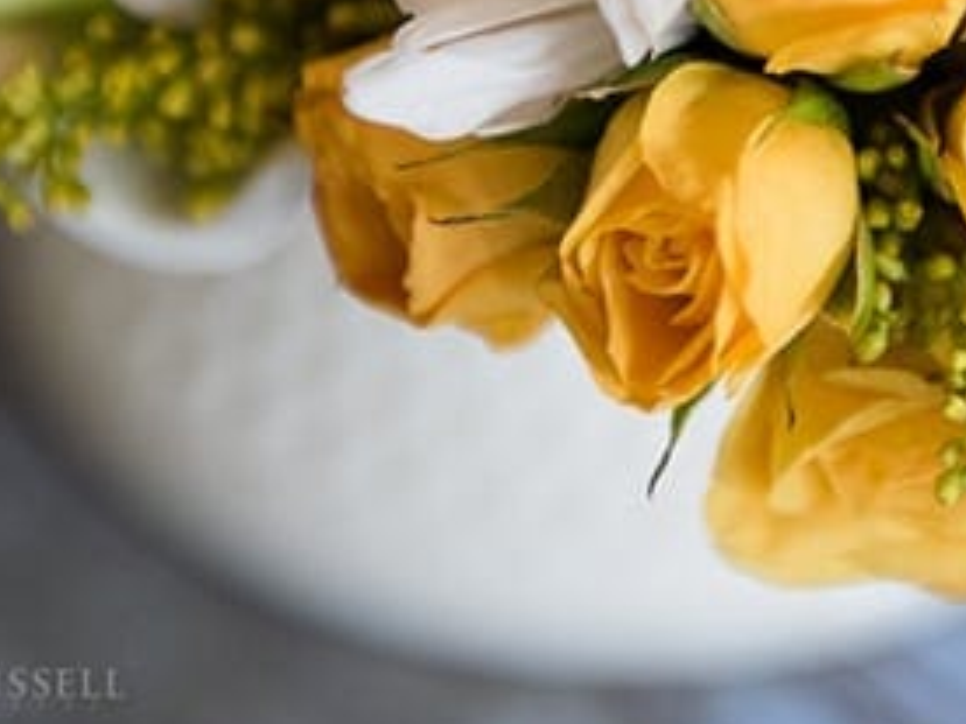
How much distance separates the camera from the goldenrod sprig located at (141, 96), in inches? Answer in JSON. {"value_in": 14.1}
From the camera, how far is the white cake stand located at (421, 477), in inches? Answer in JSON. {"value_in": 15.9}
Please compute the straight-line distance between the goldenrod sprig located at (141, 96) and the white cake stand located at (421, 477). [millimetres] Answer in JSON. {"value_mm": 66}
